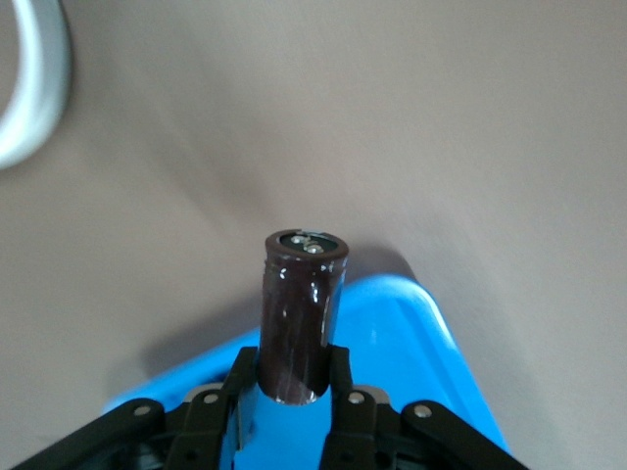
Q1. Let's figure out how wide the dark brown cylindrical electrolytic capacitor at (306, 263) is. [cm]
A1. Probably around 2.6 cm.

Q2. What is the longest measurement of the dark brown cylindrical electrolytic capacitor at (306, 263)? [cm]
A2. Around 6.6 cm long.

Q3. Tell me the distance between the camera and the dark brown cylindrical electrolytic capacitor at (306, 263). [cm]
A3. Approximately 12.7 cm.

